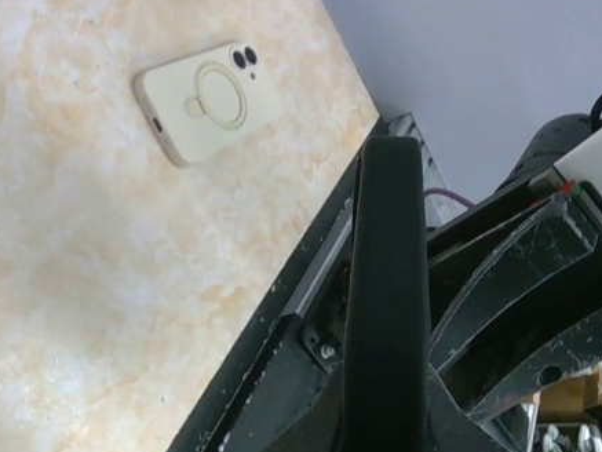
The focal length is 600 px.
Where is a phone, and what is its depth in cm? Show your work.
Pixel: (208, 95)
Edge pixels: (193, 55), (225, 146)
Size in pixels = √((225 - 193)² + (146 - 55)²) = 96 px
True size ≈ 7.7 cm
Depth = focal length × true size / size in pixels = 600 × 7.7 / 96 = 48.1 cm
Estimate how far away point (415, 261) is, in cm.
10.7
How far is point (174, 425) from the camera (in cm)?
43.5
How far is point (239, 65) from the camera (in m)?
0.529
